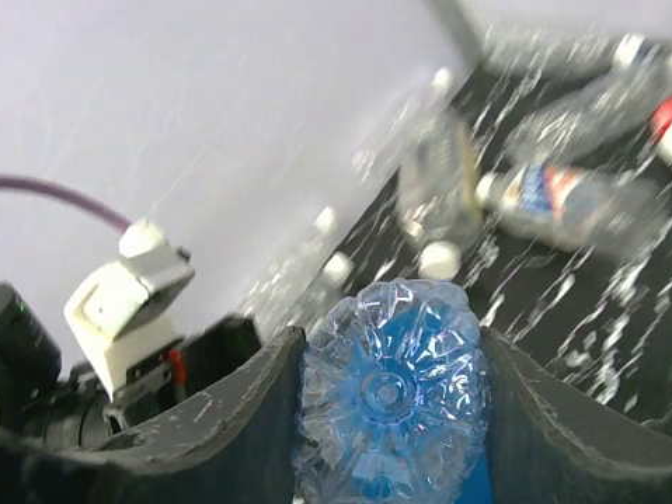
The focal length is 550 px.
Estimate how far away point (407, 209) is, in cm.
61.9
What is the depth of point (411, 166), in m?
0.658
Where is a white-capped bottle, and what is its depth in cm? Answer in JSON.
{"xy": [441, 218], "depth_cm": 59.2}
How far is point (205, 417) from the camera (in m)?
0.085
